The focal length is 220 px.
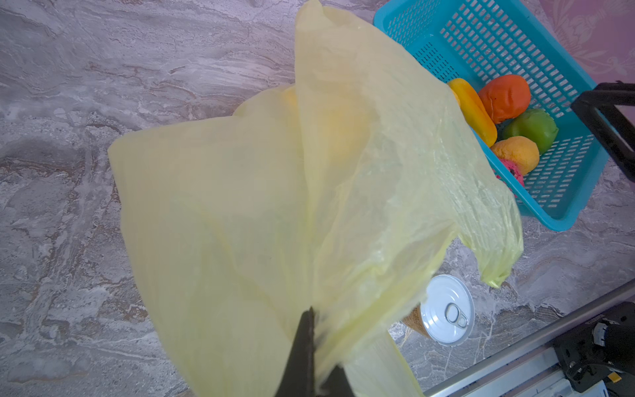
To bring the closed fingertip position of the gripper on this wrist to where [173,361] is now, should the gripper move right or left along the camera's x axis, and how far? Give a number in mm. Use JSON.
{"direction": "left", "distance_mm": 149}

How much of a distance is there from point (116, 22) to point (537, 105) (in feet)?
2.27

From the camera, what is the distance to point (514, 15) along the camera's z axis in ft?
1.17

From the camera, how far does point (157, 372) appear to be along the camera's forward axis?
0.804 ft

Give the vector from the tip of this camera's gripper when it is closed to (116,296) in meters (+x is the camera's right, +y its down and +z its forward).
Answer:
(-0.224, 0.057, 0.158)

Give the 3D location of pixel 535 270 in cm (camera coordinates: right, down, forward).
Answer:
(37.4, 12.1, 37.7)

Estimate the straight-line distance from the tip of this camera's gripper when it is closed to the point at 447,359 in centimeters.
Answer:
33.6

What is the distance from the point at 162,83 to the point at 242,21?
0.16m

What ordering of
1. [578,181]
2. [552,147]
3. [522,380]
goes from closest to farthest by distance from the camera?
[578,181] < [522,380] < [552,147]

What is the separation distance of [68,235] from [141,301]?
110 millimetres

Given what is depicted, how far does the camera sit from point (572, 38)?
557 millimetres

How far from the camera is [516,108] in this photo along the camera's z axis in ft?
1.20

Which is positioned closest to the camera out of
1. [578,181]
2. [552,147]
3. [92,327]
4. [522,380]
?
[92,327]

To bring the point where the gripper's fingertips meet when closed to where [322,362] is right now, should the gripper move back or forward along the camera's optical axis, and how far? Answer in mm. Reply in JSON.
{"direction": "back", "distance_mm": 27}

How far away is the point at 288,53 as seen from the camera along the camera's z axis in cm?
36.9

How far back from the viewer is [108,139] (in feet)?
0.93

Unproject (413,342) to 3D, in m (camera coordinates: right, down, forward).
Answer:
(0.138, 0.193, 0.310)

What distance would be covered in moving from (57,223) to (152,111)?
0.16 m

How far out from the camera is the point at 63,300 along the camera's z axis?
0.793 feet

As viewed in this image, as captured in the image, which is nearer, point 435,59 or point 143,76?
point 143,76

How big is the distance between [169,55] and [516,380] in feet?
2.23

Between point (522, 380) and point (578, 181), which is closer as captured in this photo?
point (578, 181)

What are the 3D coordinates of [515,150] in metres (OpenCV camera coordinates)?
(0.315, -0.065, 0.349)

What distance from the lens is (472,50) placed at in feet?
1.37

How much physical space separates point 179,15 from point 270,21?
0.14 meters

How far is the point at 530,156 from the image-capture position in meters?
0.35

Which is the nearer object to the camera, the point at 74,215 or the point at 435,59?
the point at 74,215
